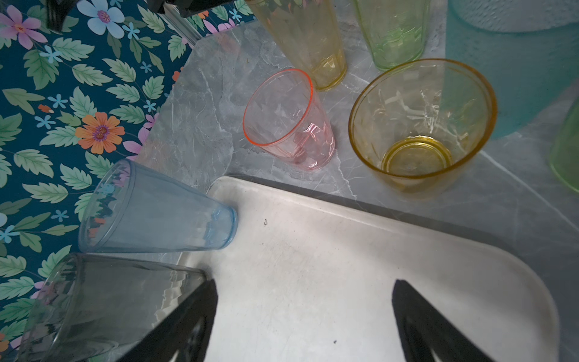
Where would the tall pale blue translucent tumbler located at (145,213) land, top or bottom, once the image is given a quarter-turn counterclockwise? Format: JSON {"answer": "bottom"}
To place a caption next to the tall pale blue translucent tumbler inside the gap between the tall pale blue translucent tumbler and the gripper, should it sit to the right or left of the tall pale blue translucent tumbler? Format: JSON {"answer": "right"}
